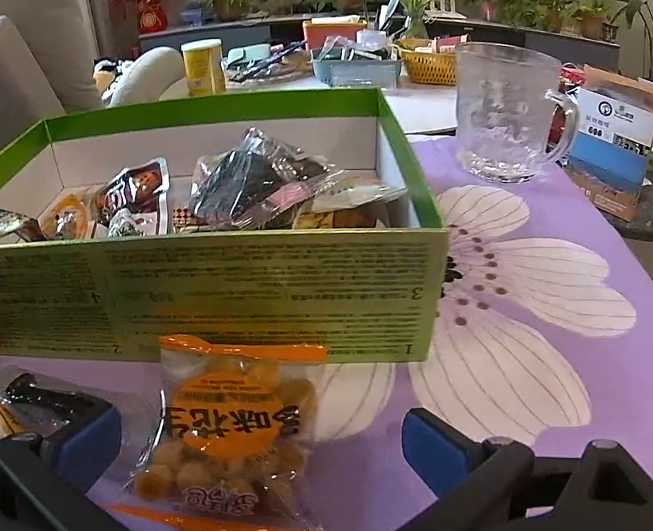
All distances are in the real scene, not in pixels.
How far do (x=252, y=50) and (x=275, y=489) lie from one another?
3.699 ft

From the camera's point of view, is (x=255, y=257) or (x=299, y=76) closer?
(x=255, y=257)

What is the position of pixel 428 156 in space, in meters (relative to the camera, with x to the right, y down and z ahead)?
(0.088, -0.092, 0.396)

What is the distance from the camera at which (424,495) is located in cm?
15.6

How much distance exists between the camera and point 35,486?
0.202ft

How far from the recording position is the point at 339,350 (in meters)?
0.205

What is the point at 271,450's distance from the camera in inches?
6.03

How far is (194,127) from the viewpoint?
0.349m

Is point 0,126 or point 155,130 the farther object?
point 0,126

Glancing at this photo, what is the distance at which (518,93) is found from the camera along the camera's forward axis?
12.66 inches

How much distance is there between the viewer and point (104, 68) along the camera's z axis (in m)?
1.442

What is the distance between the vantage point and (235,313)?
0.193 metres

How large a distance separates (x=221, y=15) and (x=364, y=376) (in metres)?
2.412

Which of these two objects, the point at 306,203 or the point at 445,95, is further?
the point at 445,95

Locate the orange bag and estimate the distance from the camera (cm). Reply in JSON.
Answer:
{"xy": [237, 423], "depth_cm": 15.7}

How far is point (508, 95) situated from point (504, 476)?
0.316m

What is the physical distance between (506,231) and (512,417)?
0.498ft

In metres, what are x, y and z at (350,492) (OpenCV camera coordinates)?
(0.010, 0.080, 0.158)
